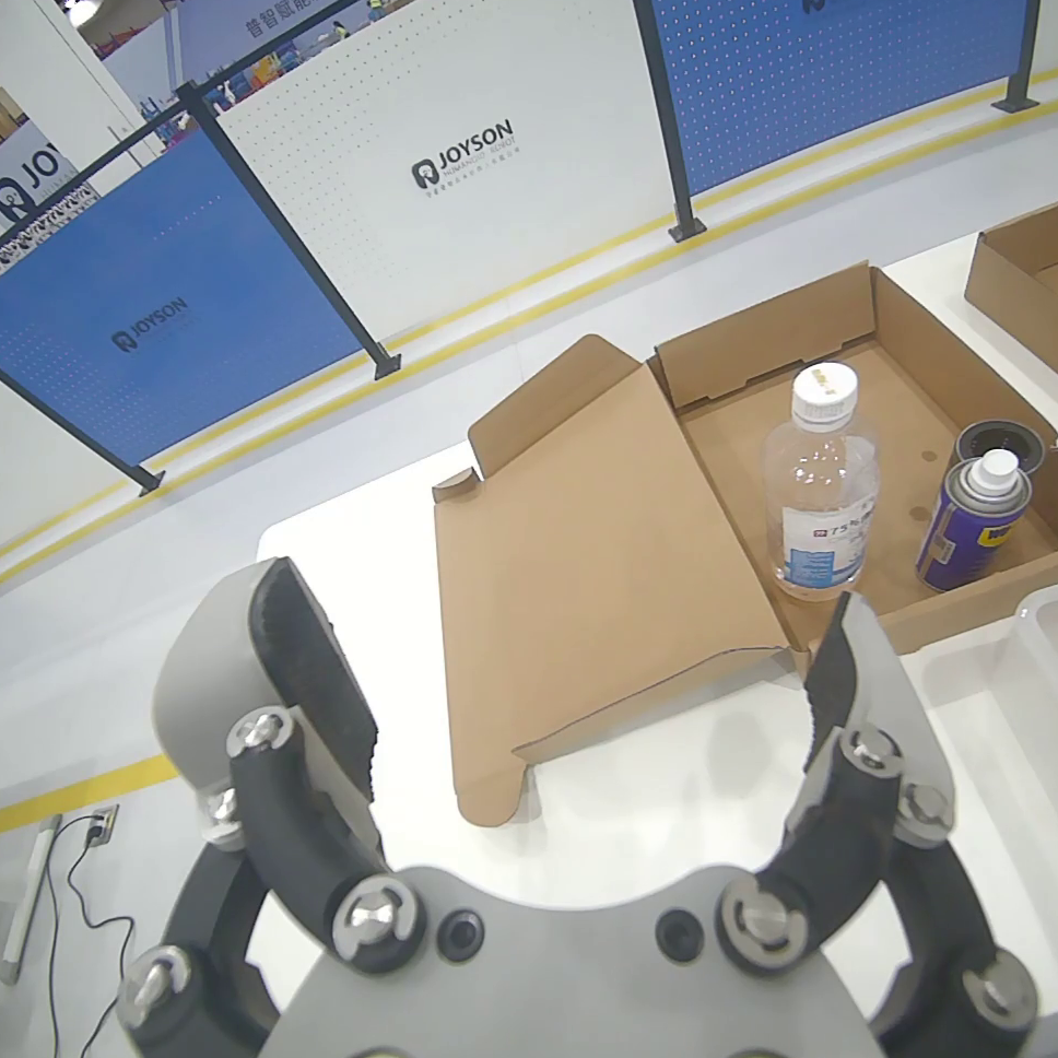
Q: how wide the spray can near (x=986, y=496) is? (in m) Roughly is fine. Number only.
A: 0.04
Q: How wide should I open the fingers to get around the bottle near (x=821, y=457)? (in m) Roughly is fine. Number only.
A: 0.06
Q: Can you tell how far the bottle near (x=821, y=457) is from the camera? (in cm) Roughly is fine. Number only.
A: 28
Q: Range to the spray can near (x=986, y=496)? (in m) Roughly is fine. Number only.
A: 0.28
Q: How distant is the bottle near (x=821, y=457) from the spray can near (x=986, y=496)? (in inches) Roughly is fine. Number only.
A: 4
